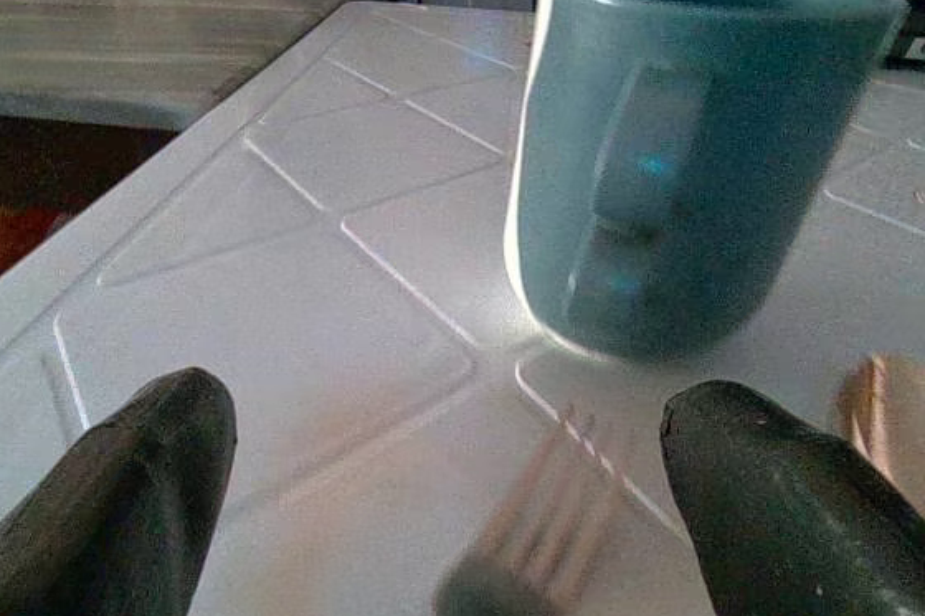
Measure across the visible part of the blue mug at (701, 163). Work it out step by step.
Physical span ~ 7.1 cm
Edge pixels: (519, 137), (822, 181)
Span in pixels = sqrt((822 - 519)**2 + (181 - 137)**2) = 306 px
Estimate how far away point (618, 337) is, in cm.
16.9
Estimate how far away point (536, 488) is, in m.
0.147
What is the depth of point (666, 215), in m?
0.145
